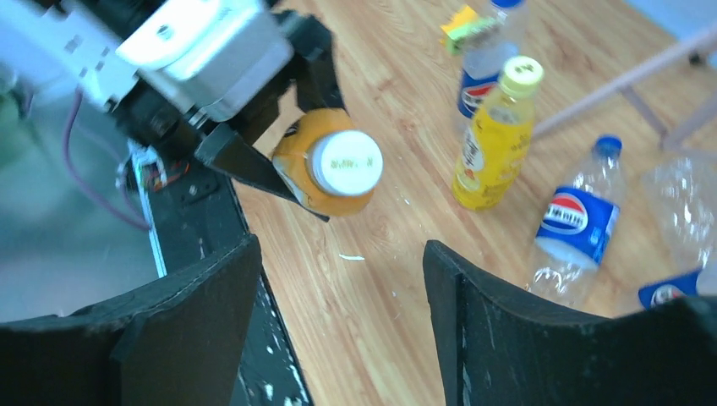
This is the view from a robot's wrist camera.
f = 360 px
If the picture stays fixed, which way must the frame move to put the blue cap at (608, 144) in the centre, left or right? right
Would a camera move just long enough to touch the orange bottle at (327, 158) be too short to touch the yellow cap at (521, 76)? yes
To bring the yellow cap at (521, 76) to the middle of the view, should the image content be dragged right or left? left
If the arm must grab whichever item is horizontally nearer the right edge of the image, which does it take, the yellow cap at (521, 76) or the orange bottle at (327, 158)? the yellow cap
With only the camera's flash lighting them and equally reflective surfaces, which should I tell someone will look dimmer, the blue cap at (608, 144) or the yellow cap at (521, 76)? the blue cap
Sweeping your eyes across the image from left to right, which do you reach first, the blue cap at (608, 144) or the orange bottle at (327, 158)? the orange bottle
